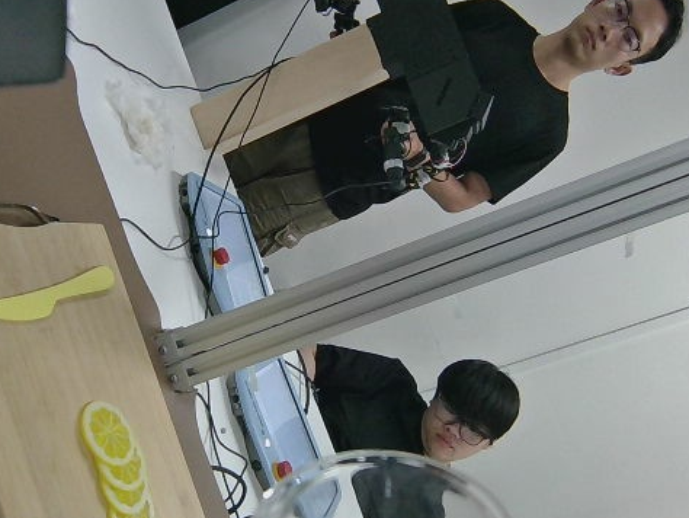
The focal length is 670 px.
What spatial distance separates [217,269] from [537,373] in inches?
68.58

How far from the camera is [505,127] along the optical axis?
163.8 cm

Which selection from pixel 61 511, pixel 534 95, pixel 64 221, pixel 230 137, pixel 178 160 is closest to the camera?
pixel 61 511

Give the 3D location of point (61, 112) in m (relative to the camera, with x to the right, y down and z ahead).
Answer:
(-0.305, -0.158, 0.713)

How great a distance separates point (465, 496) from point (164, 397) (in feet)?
1.886

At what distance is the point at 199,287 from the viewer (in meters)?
1.108

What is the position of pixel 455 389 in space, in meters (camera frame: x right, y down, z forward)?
(0.264, 0.310, 1.611)

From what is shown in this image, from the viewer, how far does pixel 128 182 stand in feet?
3.329

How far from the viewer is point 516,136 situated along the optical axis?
164.9 cm

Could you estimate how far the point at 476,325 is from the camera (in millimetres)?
2570

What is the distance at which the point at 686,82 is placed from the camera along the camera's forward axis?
2361mm

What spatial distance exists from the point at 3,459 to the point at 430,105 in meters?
0.989

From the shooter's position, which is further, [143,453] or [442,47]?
[442,47]

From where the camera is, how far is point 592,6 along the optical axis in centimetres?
159.8

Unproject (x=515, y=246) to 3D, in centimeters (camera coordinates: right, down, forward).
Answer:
(15.9, -1.2, 63.6)

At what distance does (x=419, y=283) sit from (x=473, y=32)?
111.7cm

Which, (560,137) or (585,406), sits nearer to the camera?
(560,137)

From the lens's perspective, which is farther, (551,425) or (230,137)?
(551,425)

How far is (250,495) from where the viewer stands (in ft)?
3.298

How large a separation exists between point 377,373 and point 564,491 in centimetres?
130.4

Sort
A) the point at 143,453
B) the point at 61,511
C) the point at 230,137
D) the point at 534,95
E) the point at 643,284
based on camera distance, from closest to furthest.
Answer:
the point at 61,511 < the point at 143,453 < the point at 230,137 < the point at 534,95 < the point at 643,284

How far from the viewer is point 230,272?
1.184 metres

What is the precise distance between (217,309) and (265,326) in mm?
432
